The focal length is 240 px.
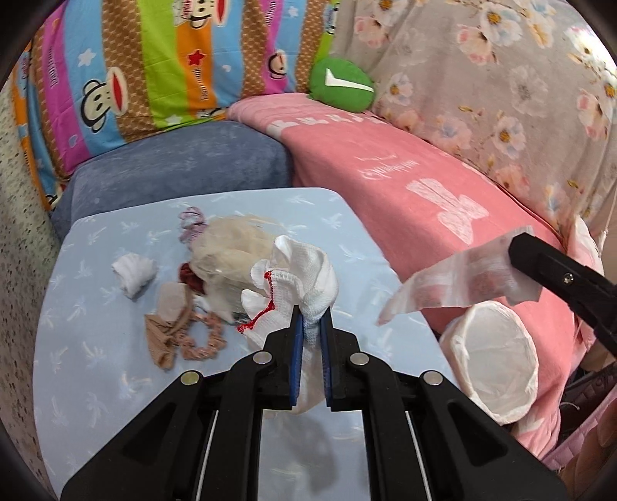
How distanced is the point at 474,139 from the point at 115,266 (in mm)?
1231

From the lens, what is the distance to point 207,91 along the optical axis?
0.70m

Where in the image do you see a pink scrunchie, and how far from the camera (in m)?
[204, 339], 0.266 m

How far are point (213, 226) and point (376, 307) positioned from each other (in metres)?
0.26

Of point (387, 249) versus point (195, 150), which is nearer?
point (387, 249)

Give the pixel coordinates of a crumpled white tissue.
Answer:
[133,271]

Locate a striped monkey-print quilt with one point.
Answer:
(135,77)

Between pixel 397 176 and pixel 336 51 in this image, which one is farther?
pixel 336 51

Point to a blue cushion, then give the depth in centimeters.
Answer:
(173, 165), 54.9 centimeters

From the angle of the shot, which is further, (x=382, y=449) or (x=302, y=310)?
(x=302, y=310)

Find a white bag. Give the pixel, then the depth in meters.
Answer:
(497, 358), 0.385 meters

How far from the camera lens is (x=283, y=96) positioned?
0.94 metres

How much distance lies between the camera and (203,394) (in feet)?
0.20

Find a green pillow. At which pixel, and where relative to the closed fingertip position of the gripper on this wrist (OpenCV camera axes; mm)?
[341, 84], offset (140, -876, 843)

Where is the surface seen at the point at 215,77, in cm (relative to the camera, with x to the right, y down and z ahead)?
(-38.0, -67.3, 67.2)

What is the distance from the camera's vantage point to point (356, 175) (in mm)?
563

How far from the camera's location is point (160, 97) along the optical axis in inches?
22.57

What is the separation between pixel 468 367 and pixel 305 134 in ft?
2.67

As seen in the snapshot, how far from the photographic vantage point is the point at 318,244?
421 mm

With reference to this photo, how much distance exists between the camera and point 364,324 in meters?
0.33

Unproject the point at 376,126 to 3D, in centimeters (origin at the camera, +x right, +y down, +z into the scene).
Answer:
(27.2, -54.8, 91.1)

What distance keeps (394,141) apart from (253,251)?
779 mm

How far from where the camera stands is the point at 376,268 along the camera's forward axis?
406 millimetres
